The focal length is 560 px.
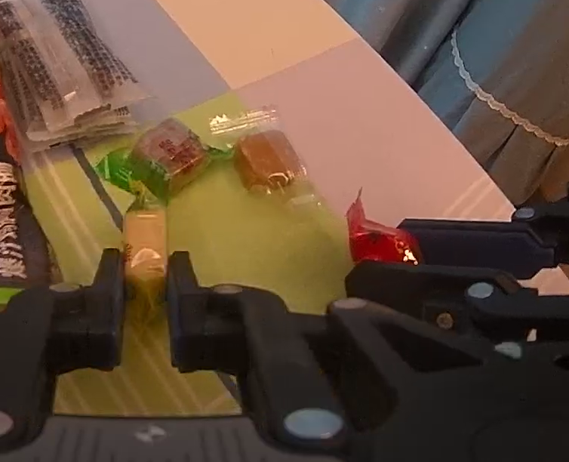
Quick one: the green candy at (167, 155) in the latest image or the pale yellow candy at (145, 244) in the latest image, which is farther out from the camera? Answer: The green candy.
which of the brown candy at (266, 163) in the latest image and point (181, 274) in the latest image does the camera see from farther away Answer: The brown candy at (266, 163) in the latest image.
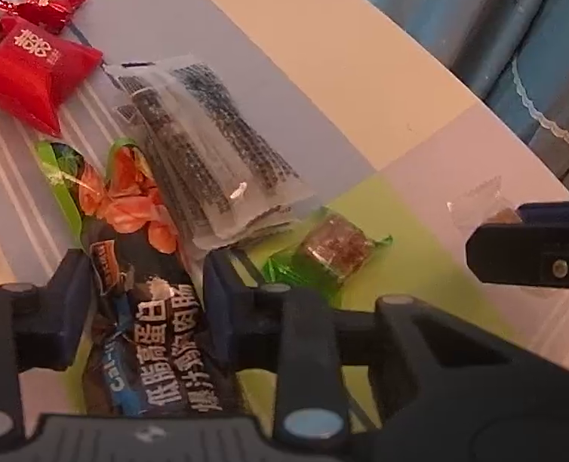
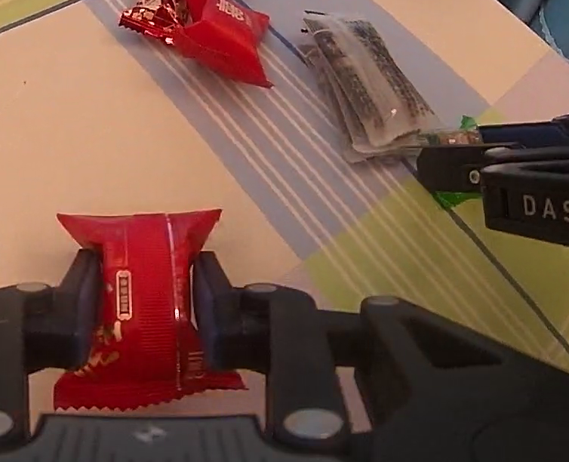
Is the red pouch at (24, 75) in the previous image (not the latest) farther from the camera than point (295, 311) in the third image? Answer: Yes.
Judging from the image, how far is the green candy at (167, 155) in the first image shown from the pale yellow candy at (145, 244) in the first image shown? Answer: 5.3 cm.
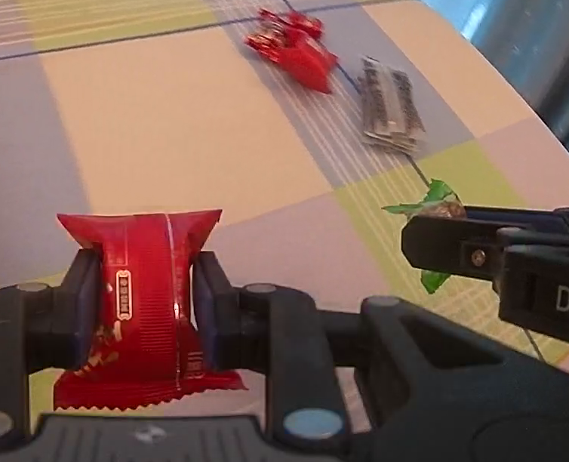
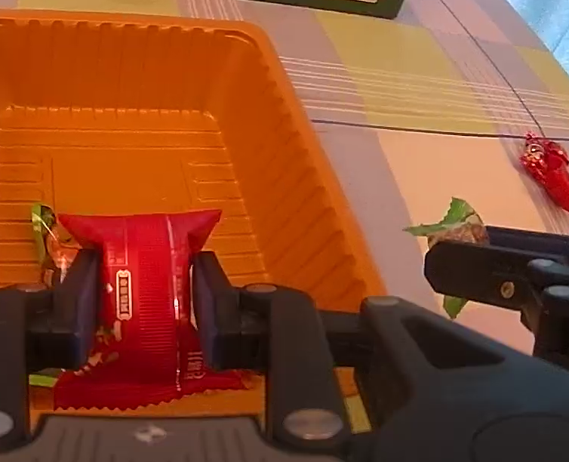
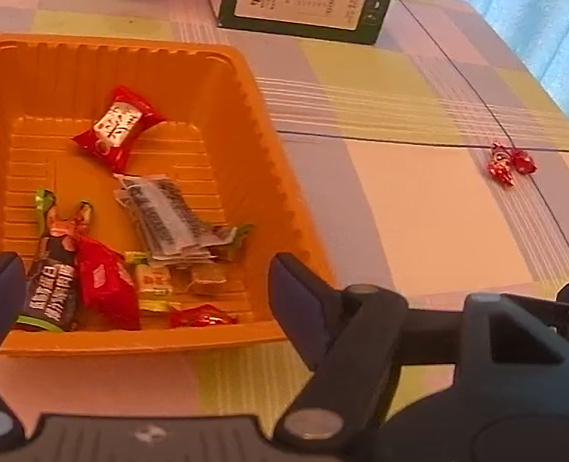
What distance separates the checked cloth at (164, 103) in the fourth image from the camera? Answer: 36.1 cm.
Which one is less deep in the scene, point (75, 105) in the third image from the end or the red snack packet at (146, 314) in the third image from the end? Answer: The red snack packet at (146, 314) in the third image from the end.
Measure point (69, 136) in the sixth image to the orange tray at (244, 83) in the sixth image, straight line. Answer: 14.6 cm.
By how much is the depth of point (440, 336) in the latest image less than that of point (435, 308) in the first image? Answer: 6.3 cm.
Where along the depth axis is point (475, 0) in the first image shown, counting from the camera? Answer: 109.0 cm.
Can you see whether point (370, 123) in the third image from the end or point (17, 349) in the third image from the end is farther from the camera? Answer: Point (370, 123) in the third image from the end.
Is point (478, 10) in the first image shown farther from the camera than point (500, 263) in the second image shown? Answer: Yes.
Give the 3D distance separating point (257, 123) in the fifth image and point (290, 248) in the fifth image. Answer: 9.2 cm.
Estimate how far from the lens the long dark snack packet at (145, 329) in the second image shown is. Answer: 14.0 cm.
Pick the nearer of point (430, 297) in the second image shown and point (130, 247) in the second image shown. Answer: Point (130, 247) in the second image shown.
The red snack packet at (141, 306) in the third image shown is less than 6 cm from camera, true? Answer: No.
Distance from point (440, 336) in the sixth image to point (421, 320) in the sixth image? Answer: 0.5 cm.
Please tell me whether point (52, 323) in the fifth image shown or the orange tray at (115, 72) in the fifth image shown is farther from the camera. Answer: The orange tray at (115, 72) in the fifth image shown.
